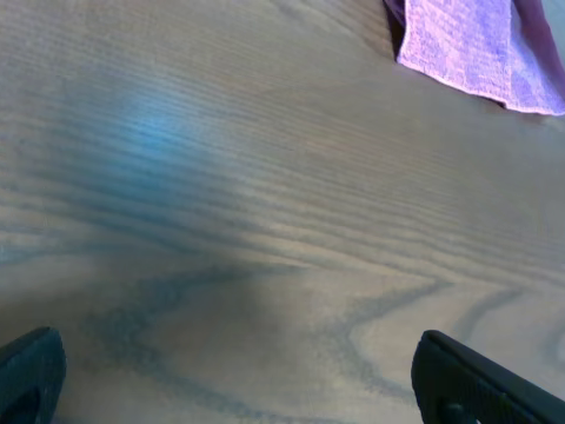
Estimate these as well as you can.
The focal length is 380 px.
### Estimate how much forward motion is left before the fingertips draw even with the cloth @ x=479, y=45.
313 mm more.

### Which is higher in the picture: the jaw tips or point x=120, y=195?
Point x=120, y=195 is higher in the picture.

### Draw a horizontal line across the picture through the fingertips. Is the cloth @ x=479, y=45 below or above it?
In the picture, the cloth @ x=479, y=45 is above the fingertips.

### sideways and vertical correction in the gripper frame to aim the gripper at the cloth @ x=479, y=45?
The gripper should go 227 mm to the right and 57 mm up.

